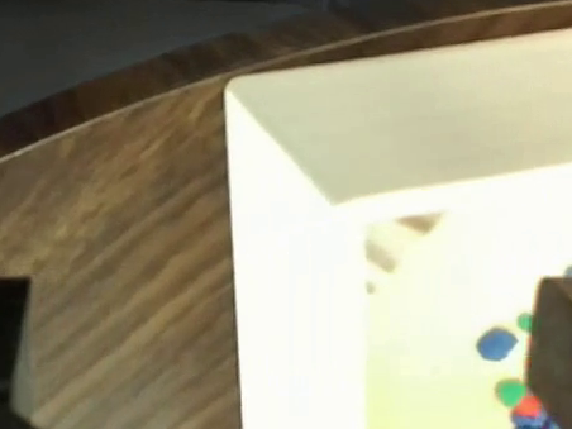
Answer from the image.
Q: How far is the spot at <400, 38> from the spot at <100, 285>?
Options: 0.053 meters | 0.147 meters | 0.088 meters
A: 0.088 meters
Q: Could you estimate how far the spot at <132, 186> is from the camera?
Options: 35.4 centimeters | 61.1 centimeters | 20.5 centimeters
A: 20.5 centimeters
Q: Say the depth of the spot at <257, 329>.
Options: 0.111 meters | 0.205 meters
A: 0.205 meters
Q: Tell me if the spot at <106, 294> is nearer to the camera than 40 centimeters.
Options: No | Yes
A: Yes
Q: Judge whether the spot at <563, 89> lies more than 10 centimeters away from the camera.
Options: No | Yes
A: Yes
